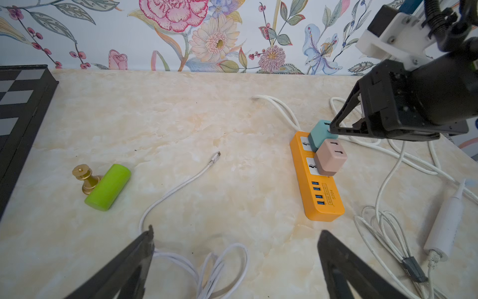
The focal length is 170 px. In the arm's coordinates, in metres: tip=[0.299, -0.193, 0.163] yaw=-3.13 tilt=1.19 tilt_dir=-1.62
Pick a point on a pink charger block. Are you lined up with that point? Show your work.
Pink charger block: pixel (331, 156)
Spot straight below the gripper: (218, 274)
Gap right in the picture: about 0.157 m
Gap up in the picture: about 0.131 m
Picture right, in the arm's axes = (cos(yaw), sin(yaw)) = (cos(-3.13), sin(-3.13)) = (-1.000, -0.012)
Picture up, in the arm's axes = (-sin(yaw), cos(yaw)) = (0.012, -1.000)
Move = gap right * picture right + gap up * picture up = 0.157 * (-1.000, -0.012) + 0.131 * (0.012, -1.000) = (-0.155, -0.133) m
Goal = tip + move = (0.299, -0.193) + (-0.155, -0.133) = (0.144, -0.326) m
Distance to move = sqrt((-0.155)^2 + (-0.133)^2) = 0.204 m
Lined up (within 0.02 m)? 0.204 >= 0.02, so no
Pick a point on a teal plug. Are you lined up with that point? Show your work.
Teal plug: pixel (319, 134)
Spot straight below the gripper: (218, 274)
Gap right in the picture: about 0.161 m
Gap up in the picture: about 0.184 m
Picture right, in the arm's axes = (cos(yaw), sin(yaw)) = (cos(-3.13), sin(-3.13)) = (-1.000, -0.012)
Picture up, in the arm's axes = (-sin(yaw), cos(yaw)) = (0.012, -1.000)
Move = gap right * picture right + gap up * picture up = 0.161 * (-1.000, -0.012) + 0.184 * (0.012, -1.000) = (-0.159, -0.186) m
Goal = tip + move = (0.299, -0.193) + (-0.159, -0.186) = (0.140, -0.379) m
Distance to move = sqrt((-0.159)^2 + (-0.186)^2) = 0.245 m
Lined up (within 0.02 m)? 0.245 >= 0.02, so no
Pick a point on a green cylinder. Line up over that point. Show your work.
Green cylinder: pixel (100, 199)
Spot straight below the gripper: (218, 274)
Gap right in the picture: about -0.160 m
Gap up in the picture: about 0.070 m
Picture right, in the arm's axes = (cos(yaw), sin(yaw)) = (cos(-3.13), sin(-3.13)) = (-1.000, -0.012)
Picture up, in the arm's axes = (-sin(yaw), cos(yaw)) = (0.012, -1.000)
Move = gap right * picture right + gap up * picture up = -0.160 * (-1.000, -0.012) + 0.070 * (0.012, -1.000) = (0.161, -0.068) m
Goal = tip + move = (0.299, -0.193) + (0.161, -0.068) = (0.460, -0.261) m
Distance to move = sqrt(0.161^2 + (-0.068)^2) = 0.175 m
Already lined up (within 0.02 m)? 0.175 >= 0.02, so no
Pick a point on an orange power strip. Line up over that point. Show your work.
Orange power strip: pixel (319, 192)
Spot straight below the gripper: (218, 274)
Gap right in the picture: about 0.149 m
Gap up in the picture: about 0.096 m
Picture right, in the arm's axes = (cos(yaw), sin(yaw)) = (cos(-3.13), sin(-3.13)) = (-1.000, -0.012)
Picture up, in the arm's axes = (-sin(yaw), cos(yaw)) = (0.012, -1.000)
Move = gap right * picture right + gap up * picture up = 0.149 * (-1.000, -0.012) + 0.096 * (0.012, -1.000) = (-0.148, -0.098) m
Goal = tip + move = (0.299, -0.193) + (-0.148, -0.098) = (0.151, -0.291) m
Distance to move = sqrt((-0.148)^2 + (-0.098)^2) = 0.178 m
Already lined up (within 0.02 m)? 0.178 >= 0.02, so no
